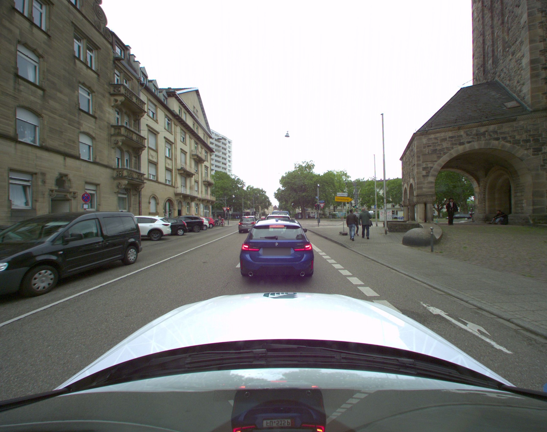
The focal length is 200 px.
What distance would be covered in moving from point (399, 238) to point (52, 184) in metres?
21.3

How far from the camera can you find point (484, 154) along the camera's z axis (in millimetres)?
14006

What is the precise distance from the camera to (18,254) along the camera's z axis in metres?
4.33

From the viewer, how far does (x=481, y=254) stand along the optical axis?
6.71 m

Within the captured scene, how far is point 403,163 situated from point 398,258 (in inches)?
638

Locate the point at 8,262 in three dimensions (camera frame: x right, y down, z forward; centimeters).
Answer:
(-537, 94, 409)

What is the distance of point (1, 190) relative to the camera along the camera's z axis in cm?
1060

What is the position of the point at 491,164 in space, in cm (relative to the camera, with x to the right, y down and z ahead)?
(1518, -350, 1454)

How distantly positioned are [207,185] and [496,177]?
134 feet

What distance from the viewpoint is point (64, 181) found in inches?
555

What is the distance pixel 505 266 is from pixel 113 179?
950 inches

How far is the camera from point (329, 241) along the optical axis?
484 inches

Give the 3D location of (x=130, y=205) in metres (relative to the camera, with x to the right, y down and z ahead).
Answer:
(-14.29, -0.84, 19.86)

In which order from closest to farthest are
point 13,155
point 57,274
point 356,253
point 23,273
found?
1. point 23,273
2. point 57,274
3. point 356,253
4. point 13,155

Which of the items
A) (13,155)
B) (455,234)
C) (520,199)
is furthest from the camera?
(520,199)

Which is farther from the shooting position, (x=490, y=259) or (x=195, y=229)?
(x=195, y=229)

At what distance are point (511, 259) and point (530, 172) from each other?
33.0 feet

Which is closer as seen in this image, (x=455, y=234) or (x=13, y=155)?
(x=455, y=234)

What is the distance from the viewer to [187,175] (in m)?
32.3

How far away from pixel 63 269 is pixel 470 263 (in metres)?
10.6

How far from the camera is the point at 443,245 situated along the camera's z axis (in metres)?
8.37

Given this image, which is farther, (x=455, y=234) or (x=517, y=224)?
(x=517, y=224)

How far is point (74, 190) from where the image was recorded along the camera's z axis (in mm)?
14383
